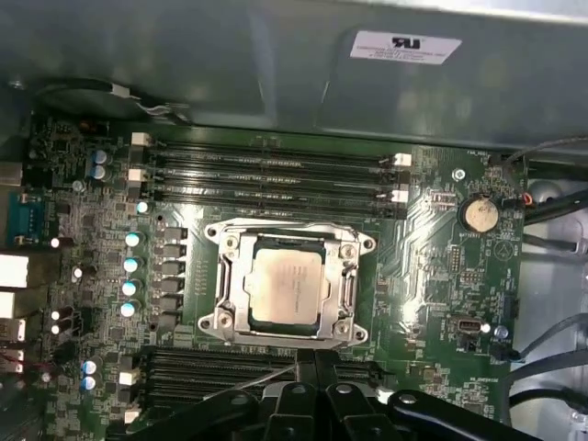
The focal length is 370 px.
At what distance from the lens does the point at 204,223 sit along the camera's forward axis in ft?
0.73

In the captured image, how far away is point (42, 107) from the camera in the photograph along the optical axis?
213 millimetres

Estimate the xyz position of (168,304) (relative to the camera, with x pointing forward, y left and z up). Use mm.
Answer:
(216, 74, -47)

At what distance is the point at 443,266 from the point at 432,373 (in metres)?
0.07

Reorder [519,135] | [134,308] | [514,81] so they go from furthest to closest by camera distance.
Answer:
1. [134,308]
2. [519,135]
3. [514,81]

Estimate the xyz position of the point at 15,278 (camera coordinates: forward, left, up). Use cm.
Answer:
(19.2, 14.8, -2.8)

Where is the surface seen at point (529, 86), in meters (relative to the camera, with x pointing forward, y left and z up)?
(0.123, -0.081, 0.048)

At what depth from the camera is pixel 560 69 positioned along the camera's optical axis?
0.10m

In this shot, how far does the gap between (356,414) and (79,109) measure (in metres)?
0.21

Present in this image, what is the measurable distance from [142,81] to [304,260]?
0.412 ft

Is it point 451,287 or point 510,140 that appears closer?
point 510,140

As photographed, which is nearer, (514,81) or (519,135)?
(514,81)

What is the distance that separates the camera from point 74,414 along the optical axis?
0.733 feet

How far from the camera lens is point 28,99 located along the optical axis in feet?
0.59

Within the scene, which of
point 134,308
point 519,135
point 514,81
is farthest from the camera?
point 134,308

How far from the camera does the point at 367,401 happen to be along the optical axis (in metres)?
0.10

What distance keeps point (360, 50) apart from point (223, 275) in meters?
0.15

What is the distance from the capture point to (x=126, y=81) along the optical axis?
0.549ft

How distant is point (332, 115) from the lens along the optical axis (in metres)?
0.19

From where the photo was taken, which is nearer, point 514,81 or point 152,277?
point 514,81

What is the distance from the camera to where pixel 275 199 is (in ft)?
0.73

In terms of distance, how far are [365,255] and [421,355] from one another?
0.07 m

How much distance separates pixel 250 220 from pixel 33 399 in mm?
173
